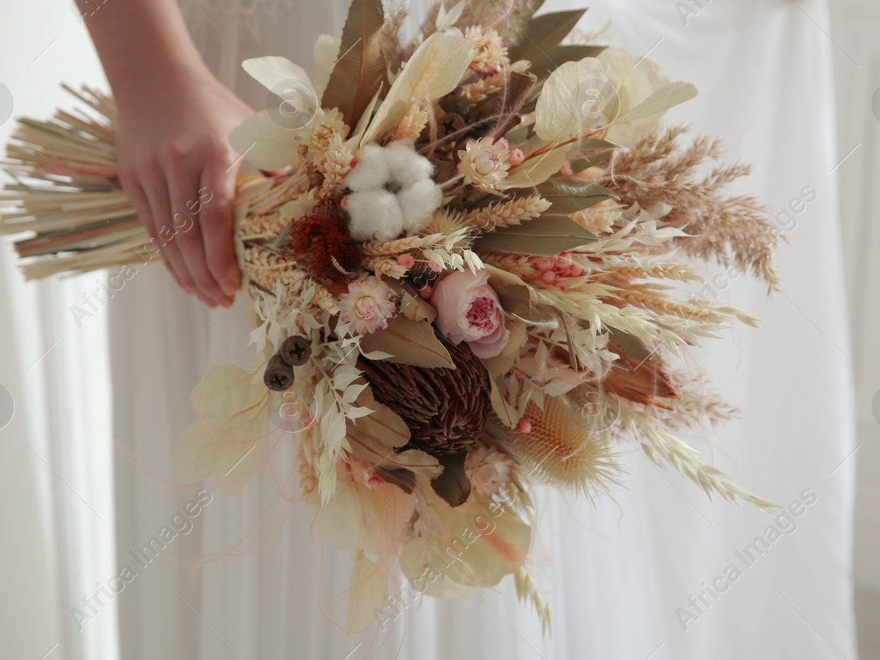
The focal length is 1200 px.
<question>the camera and the dried flower bouquet near (439, 276) more than 130 cm apart? Return a boolean.</question>
<answer>false</answer>
<question>the camera and the spot at pixel (418, 212) more than 170 cm apart? Return a boolean.</question>
<answer>false</answer>
<question>the camera and the spot at pixel (487, 4) more than 160 cm apart? Return a boolean.</question>
<answer>false</answer>
<question>the camera and the spot at pixel (128, 537) more than 60 cm apart? Return a boolean.</question>
<answer>true</answer>
